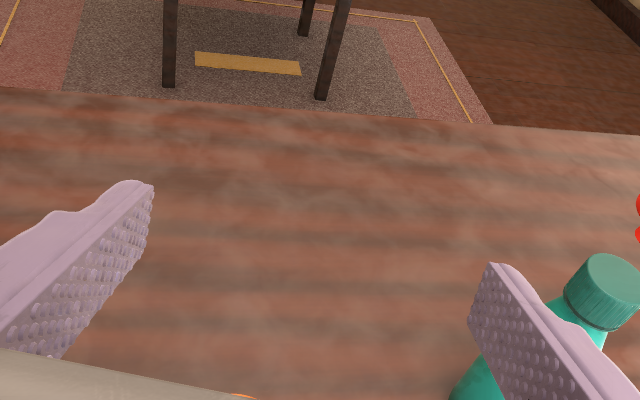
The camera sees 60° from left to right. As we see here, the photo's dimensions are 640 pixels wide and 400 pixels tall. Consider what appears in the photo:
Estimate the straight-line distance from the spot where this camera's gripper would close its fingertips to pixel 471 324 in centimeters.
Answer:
5.7

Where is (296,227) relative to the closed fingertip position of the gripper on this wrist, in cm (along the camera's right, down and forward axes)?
(-2.0, 0.6, 31.8)

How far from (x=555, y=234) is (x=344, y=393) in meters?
0.301

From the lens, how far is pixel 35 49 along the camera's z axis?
1916 millimetres

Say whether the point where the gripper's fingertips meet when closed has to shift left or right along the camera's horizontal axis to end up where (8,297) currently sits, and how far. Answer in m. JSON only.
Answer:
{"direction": "left", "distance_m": 0.054}

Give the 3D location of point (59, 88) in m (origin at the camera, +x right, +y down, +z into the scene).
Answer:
(-0.836, -0.358, 1.796)

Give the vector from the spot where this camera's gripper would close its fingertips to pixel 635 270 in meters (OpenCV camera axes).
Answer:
(0.169, 0.019, 0.113)

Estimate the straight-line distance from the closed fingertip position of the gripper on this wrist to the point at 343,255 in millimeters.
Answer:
308

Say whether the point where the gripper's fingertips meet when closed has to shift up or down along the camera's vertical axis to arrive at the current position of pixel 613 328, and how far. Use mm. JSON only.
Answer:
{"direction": "down", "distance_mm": 50}

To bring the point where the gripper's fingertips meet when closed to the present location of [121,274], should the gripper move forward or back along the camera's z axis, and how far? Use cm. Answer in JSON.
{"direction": "back", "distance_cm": 2.5}

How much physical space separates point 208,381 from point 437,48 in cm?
240.9

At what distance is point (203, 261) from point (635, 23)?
3478 mm

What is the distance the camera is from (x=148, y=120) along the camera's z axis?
564 millimetres

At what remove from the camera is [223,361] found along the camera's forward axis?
39.6 cm

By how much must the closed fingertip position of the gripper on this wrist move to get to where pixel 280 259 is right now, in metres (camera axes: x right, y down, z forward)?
(-0.032, 0.032, 0.288)

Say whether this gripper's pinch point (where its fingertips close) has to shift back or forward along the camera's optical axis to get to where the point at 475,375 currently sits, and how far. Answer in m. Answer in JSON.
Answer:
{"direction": "forward", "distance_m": 0.182}

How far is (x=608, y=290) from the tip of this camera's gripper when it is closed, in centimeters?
17.8

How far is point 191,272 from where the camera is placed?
0.444m

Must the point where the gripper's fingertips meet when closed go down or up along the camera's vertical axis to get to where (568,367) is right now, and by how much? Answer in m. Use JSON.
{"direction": "down", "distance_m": 0.019}

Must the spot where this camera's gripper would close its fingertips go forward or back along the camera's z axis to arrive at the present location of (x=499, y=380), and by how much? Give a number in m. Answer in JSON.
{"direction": "back", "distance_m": 0.029}
